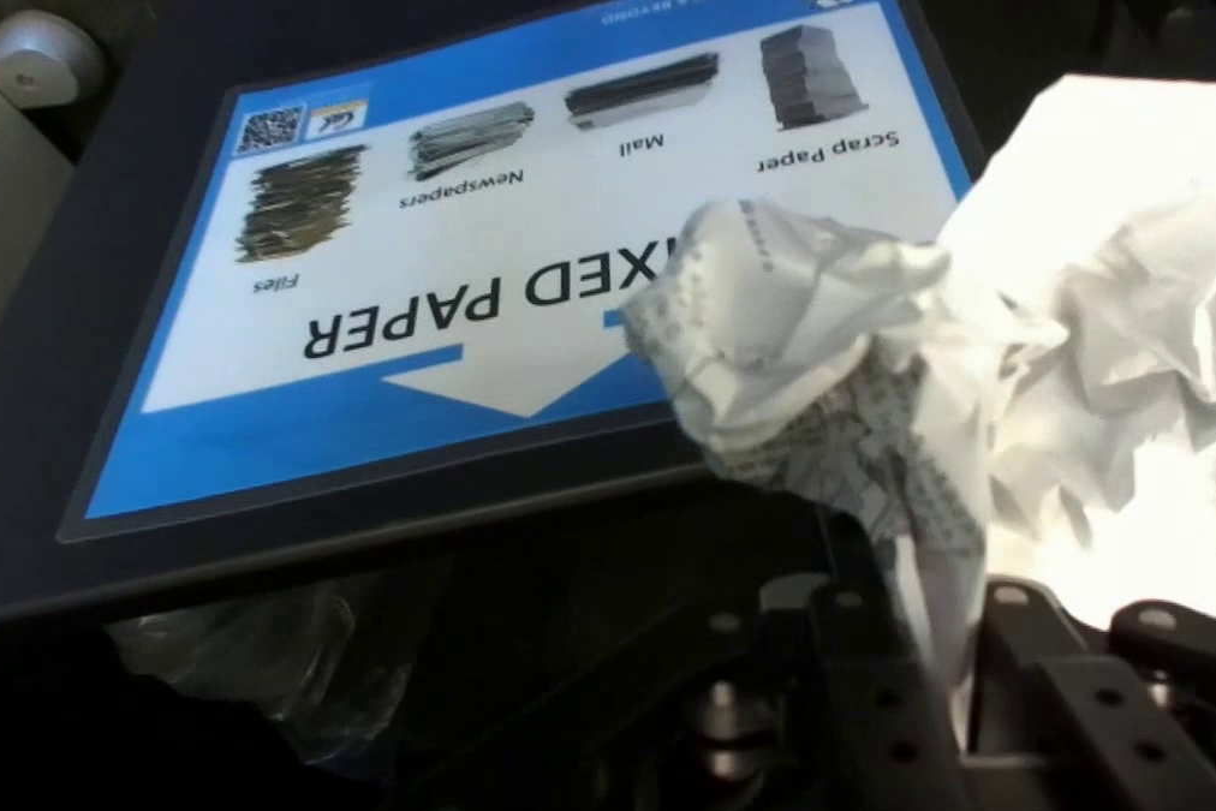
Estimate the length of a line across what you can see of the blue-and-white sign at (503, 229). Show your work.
Real span ≈ 28.3 cm
Endpoints: (166, 305), (950, 130)
Span in pixels = √((950 − 166)² + (305 − 130)²) = 803 px
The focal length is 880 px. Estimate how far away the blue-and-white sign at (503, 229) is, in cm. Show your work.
Distance = focal length × real span ÷ span in pixels = 880 × 28.3 ÷ 803 = 31.0 cm
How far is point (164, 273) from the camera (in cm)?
33.3
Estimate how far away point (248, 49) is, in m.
0.43
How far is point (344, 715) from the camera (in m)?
0.41
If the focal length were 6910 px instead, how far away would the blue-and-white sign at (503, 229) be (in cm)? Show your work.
Distance = focal length × real span ÷ span in pixels = 6910 × 28.3 ÷ 803 = 243.5 cm
